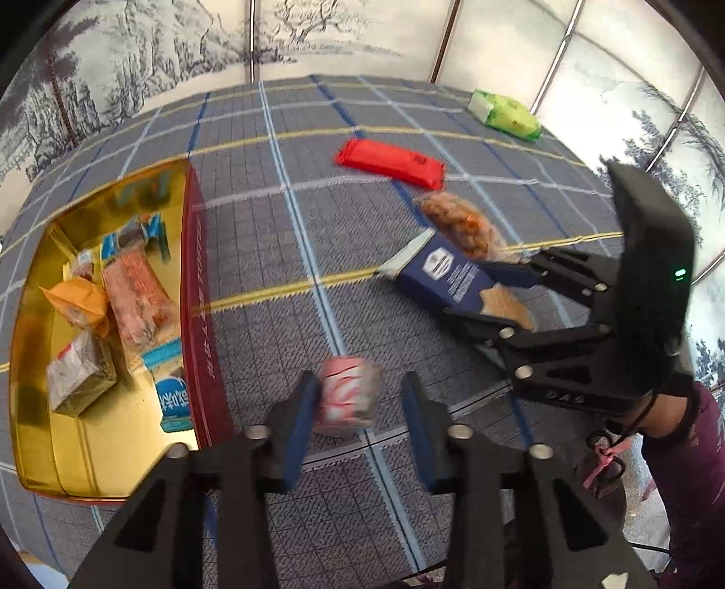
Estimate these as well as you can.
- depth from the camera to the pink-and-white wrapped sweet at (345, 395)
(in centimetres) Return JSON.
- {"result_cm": 11.0}
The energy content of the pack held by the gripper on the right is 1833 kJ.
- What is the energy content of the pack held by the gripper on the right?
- 1833 kJ
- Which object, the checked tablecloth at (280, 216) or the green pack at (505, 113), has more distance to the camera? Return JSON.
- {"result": "green pack"}
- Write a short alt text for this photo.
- Black grippers reach over a checked tablecloth with scattered wrapped items and an open container.
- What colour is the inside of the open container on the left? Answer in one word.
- Gold
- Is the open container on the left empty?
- No, it isn't.
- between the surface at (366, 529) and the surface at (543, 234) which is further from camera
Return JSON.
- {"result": "surface at (543, 234)"}
